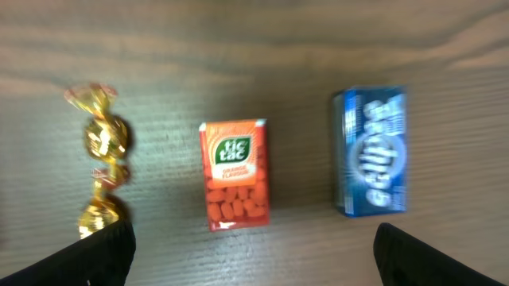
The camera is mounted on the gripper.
**Question:** Going 2 in along the direction the fingers point: short of the box at (370, 106) still? (yes/no)
**Answer:** Yes.

**Question:** left/right + up/down from the tool axis to the box at (370, 106)
Report lengths in inches.
**Answer:** Right: 2.6 in, up: 1.0 in.

